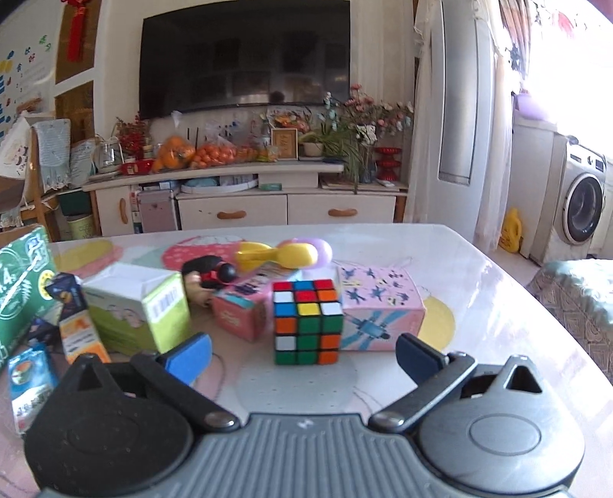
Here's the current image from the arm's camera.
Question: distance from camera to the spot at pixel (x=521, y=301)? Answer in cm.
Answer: 27.6

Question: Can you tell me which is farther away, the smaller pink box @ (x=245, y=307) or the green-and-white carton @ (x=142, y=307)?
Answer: smaller pink box

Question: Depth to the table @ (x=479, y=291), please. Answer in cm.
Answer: 29.8

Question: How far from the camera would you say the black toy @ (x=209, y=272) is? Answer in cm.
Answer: 24.6

